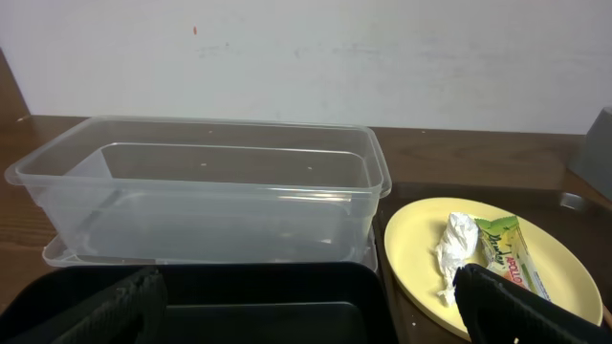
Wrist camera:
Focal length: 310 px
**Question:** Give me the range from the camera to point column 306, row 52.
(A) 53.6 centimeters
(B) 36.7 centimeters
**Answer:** (A)

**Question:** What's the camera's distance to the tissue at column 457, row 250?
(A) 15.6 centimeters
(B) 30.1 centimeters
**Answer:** (B)

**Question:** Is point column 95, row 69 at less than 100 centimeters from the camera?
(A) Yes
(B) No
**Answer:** (A)

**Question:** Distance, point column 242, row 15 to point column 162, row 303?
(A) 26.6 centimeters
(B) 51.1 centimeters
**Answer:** (B)

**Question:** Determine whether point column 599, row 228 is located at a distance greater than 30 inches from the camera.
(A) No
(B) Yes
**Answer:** (A)

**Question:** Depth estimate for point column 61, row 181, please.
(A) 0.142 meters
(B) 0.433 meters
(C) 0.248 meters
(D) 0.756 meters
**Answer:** (C)

